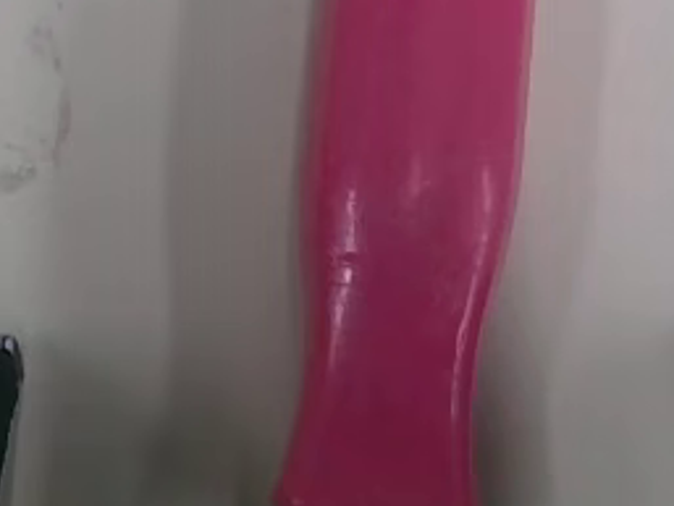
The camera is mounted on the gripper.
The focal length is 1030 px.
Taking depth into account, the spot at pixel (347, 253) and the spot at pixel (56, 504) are 4 cm apart.
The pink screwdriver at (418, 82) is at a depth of 9 cm.
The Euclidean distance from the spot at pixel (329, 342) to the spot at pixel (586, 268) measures 3 cm.
